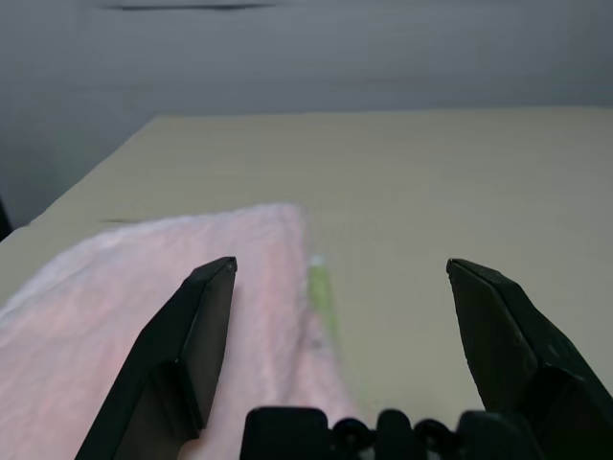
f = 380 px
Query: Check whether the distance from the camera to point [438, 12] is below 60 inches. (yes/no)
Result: yes
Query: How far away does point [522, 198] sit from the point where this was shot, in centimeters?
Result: Depth: 46.4 centimeters.
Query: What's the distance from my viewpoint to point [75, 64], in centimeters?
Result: That's 92.2 centimeters.
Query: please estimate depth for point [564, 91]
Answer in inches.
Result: 38.0 inches, roughly.
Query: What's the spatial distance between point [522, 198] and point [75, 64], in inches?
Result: Close to 40.6 inches.
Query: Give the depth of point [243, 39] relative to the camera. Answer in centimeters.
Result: Estimated at 90.0 centimeters.
